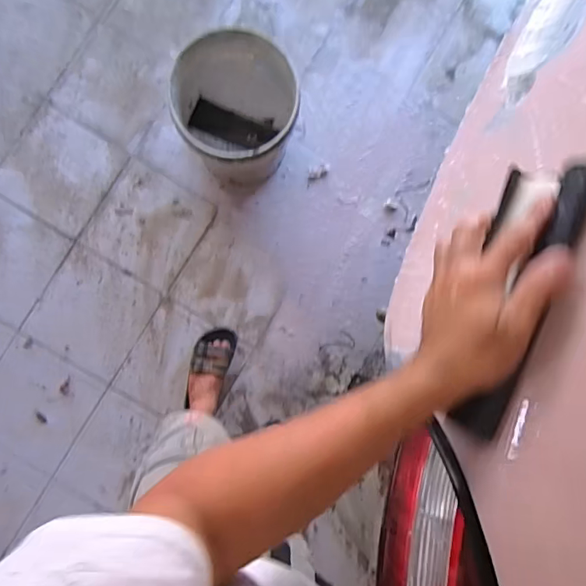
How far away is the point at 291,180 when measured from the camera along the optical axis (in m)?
1.339

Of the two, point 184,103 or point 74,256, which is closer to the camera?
point 184,103

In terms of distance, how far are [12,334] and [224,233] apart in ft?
2.133

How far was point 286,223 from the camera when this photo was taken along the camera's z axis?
134.5 cm

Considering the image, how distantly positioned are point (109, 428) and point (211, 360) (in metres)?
0.347

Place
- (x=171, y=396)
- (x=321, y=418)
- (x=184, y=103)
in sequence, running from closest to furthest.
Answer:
(x=321, y=418) < (x=184, y=103) < (x=171, y=396)

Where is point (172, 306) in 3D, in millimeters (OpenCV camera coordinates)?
(-346, 39, 1324)

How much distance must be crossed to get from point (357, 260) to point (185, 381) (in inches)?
23.69

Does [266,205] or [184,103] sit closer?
[184,103]

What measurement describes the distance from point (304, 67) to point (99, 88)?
60.3cm

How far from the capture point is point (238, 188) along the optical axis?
1.339m

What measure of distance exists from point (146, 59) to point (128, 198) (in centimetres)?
41.3

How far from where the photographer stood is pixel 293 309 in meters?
1.345

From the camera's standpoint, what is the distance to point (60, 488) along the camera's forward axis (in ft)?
4.239

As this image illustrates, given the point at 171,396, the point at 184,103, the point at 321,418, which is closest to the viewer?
the point at 321,418

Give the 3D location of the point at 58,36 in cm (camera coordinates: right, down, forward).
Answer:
(-68.3, -74.6, 134.9)

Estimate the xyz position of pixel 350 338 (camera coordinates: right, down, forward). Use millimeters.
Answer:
(167, 133, 1351)

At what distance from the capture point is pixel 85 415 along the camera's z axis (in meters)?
1.299

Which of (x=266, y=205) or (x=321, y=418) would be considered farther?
(x=266, y=205)

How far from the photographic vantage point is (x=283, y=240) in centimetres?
134.7

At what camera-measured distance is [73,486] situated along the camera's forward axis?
1.295m

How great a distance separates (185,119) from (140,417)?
814 mm

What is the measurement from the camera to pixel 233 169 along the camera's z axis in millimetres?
1317
